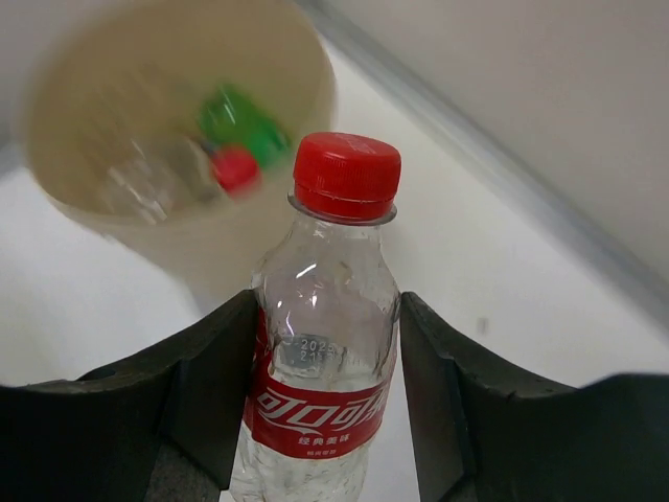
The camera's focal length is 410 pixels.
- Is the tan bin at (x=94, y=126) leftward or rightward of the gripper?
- left
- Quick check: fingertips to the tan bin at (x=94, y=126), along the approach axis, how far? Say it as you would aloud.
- twenty-four centimetres
